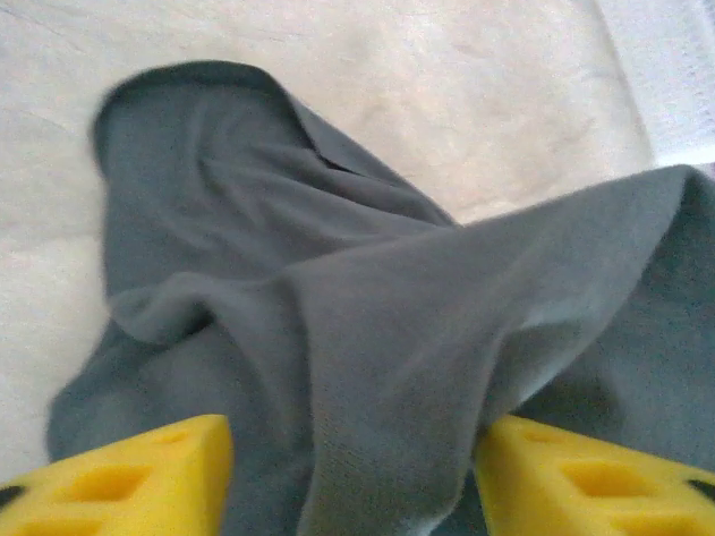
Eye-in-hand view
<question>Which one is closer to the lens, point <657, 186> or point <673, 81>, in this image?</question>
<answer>point <657, 186></answer>
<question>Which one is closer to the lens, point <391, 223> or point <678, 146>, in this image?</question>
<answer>point <391, 223></answer>
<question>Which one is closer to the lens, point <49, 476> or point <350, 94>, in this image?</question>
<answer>point <49, 476></answer>
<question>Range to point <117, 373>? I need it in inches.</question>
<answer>9.3</answer>
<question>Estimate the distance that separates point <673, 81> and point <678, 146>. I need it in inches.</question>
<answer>2.8</answer>
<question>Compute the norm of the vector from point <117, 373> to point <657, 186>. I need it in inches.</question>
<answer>9.9</answer>
